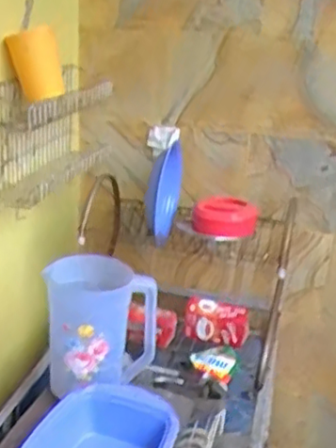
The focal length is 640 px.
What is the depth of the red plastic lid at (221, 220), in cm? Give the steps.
Endpoints: (192, 214), (257, 218)
Physical size ≈ 12.8 cm
Size in the image = √((257 - 192)² + (218 - 214)²) = 65 px
Distance = focal length × physical size / size in the image = 640 × 12.8 / 65 = 126.0 cm
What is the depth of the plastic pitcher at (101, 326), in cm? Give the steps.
Endpoints: (62, 257), (62, 398)
Physical size ≈ 22.5 cm
Size in the image = 398 - 257 = 141 px
Distance = focal length × physical size / size in the image = 640 × 22.5 / 141 = 102.1 cm
